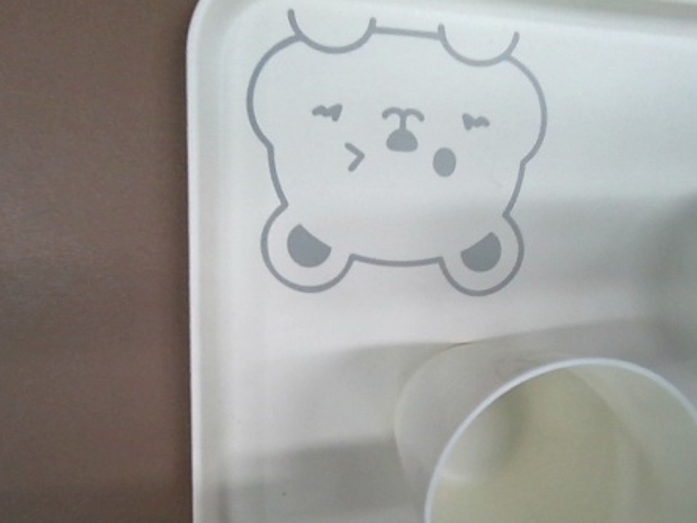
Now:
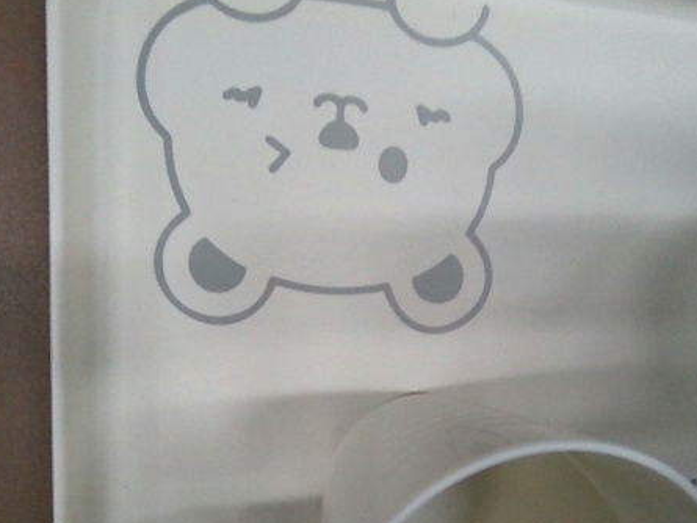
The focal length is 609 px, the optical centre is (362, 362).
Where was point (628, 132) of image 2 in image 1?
[632, 128]
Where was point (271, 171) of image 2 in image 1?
[350, 170]
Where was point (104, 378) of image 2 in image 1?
[224, 336]
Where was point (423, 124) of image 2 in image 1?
[468, 129]
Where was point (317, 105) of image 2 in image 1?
[384, 117]
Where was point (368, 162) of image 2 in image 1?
[425, 160]
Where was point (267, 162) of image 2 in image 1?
[346, 163]
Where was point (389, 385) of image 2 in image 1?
[443, 338]
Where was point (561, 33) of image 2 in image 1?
[576, 51]
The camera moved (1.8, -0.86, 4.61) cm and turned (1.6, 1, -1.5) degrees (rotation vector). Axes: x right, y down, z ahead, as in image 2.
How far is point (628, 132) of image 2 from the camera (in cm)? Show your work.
In image 1: (632, 128)
Lens distortion: small
With the camera's turn undone = (632, 128) rotated by (-1.6, -1, 1.5) degrees = (622, 156)
Parallax in y = 156 - 132 = 24 px
Pixels from centre = 156 - 362 = -206 px
Depth = (focal length * move down - pixels from centre * move ahead) / parallax = (609 * (-0.86) - (-206) * 4.61) / 24 = (-523.74 - (-949.66)) / 24 = 425.92 / 24 = 17.7 cm
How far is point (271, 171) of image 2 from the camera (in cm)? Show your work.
In image 1: (350, 170)
Lens distortion: small
With the camera's turn undone = (350, 170) rotated by (-1.6, -1, 1.5) degrees = (344, 188)
Parallax in x = 344 - 271 = 73 px
Pixels from centre = 344 - 362 = -18 px
Depth = (focal length * move right - pixels from centre * move ahead) / parallax = (609 * 1.8 - (-18) * 4.61) / 73 = (1096.2 - (-82.98)) / 73 = 1179.18 / 73 = 16.2 cm
